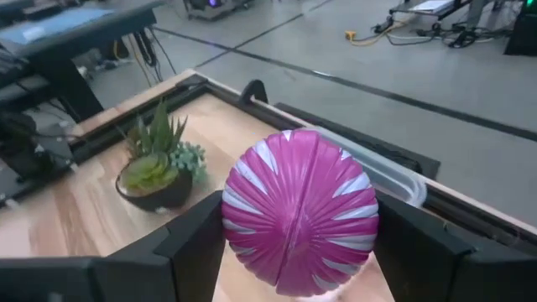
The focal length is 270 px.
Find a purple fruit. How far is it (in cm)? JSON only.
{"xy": [299, 209], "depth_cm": 8.2}
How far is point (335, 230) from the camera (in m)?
0.082
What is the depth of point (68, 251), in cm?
37.3
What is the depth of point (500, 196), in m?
1.215
